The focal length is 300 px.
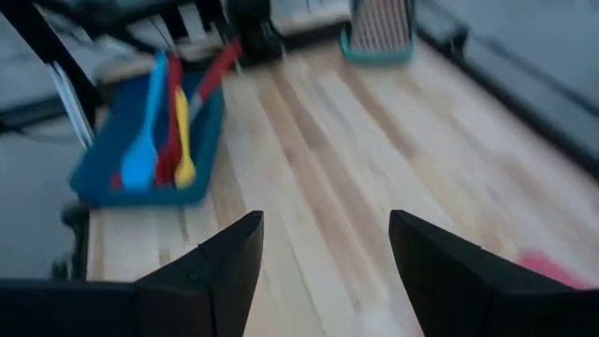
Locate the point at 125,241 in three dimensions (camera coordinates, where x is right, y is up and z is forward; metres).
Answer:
(-0.252, -0.104, 0.436)

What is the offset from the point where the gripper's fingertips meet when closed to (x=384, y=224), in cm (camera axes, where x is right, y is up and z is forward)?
(10.8, -5.8, 31.3)

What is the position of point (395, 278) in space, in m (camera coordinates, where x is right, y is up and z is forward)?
(0.119, -0.136, 0.375)

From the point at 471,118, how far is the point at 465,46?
217 mm

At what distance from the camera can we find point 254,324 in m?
0.356

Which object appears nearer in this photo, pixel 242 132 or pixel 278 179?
pixel 278 179

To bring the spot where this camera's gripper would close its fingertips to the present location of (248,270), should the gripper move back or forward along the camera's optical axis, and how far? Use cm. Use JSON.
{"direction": "back", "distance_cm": 2.5}

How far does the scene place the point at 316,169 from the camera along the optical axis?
0.489 m

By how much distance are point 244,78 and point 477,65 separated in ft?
1.571

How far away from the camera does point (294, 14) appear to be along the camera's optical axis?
0.805 meters

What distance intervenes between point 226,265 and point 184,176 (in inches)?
17.16

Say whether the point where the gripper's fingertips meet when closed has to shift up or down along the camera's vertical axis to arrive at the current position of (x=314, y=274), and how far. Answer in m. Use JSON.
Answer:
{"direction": "down", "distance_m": 0.116}

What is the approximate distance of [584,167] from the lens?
446mm

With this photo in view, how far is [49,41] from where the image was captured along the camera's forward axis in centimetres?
51.4

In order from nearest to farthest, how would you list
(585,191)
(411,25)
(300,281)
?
(300,281) < (585,191) < (411,25)

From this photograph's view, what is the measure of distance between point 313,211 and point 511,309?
39.2 cm

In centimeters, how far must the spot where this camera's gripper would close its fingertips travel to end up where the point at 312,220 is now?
32.9

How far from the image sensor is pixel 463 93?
1.880 feet

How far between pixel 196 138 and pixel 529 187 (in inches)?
20.73

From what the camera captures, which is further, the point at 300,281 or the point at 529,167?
the point at 529,167

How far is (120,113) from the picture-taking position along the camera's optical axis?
1.727ft

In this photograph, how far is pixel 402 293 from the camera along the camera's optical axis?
0.364m

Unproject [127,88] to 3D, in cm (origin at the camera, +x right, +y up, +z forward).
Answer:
(-31.6, 14.9, 55.3)

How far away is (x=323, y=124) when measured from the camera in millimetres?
552

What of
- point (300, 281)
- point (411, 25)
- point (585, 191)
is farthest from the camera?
point (411, 25)

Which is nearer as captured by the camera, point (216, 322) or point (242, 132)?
point (216, 322)

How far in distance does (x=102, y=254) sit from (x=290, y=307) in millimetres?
279
